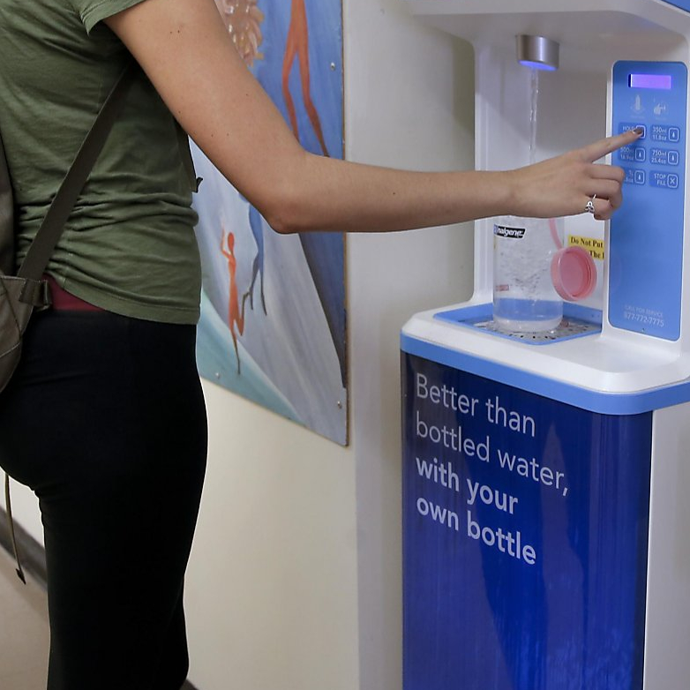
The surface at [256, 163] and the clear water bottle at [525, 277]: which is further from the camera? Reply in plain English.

The clear water bottle at [525, 277].

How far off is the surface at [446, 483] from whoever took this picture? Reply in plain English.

Depth: 2.03m.

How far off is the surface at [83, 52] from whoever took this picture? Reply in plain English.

Approximately 1.61m.

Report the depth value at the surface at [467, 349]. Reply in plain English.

I'd say 1.95m.

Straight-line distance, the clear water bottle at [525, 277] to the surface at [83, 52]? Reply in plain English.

Roughly 0.74m.

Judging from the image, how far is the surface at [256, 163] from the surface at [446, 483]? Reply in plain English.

About 0.64m, straight-line.

